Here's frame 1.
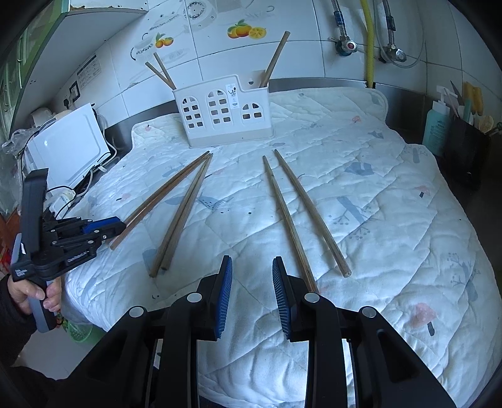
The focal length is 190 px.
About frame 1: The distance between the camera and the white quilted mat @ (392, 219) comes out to 16.2cm.
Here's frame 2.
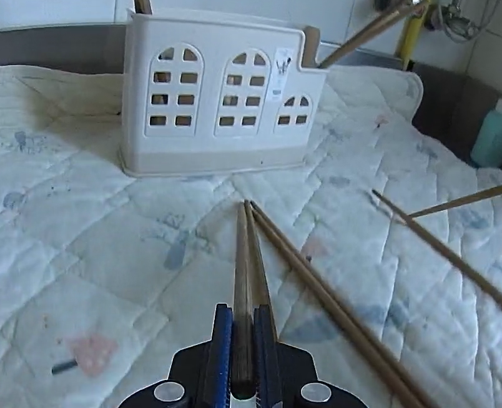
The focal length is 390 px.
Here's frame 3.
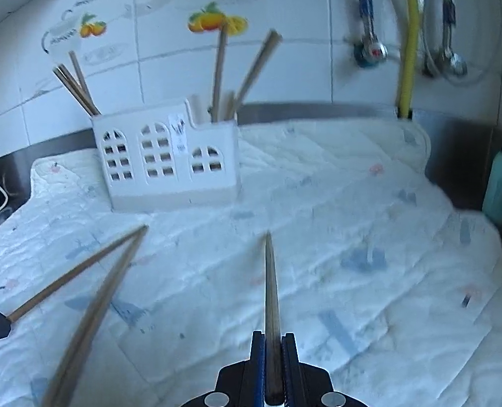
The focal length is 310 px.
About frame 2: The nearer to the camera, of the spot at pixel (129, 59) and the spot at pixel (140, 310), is the spot at pixel (140, 310).
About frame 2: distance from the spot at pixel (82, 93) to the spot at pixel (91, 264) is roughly 24.3cm
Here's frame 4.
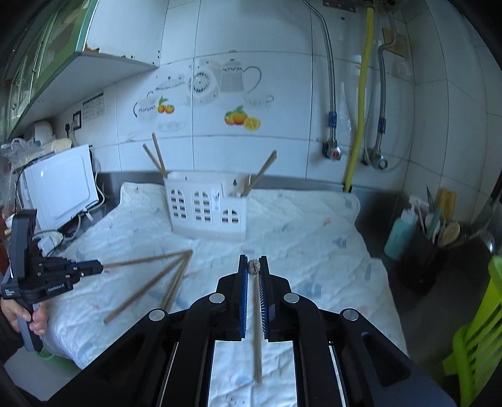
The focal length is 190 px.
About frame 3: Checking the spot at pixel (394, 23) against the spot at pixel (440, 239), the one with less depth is the spot at pixel (440, 239).
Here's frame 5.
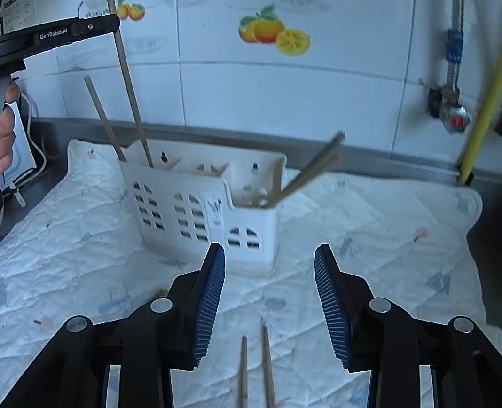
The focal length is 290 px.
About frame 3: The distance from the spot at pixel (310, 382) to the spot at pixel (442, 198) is 40.3cm.
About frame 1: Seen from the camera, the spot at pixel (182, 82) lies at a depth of 44.9cm.
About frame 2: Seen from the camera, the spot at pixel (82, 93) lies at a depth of 39.1cm.
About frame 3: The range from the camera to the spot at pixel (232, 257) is 28.5cm.
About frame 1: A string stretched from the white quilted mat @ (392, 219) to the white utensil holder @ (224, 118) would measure 33.6cm.
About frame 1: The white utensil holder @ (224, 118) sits 34.9cm from the camera.
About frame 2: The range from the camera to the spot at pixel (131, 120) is 31.1cm.
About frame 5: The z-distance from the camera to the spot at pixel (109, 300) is 32.3cm.
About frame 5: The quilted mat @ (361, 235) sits 40.6cm from the camera.
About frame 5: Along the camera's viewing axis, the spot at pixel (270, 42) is 34.6cm out.
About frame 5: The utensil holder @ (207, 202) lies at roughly 30.4cm from the camera.
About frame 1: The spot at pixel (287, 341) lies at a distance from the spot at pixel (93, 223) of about 27.0cm.
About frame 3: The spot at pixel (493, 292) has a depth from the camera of 20.1cm.
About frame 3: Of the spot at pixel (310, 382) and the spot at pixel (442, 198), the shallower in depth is the spot at pixel (310, 382).
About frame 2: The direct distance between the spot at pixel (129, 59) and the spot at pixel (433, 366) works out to 31.9cm.
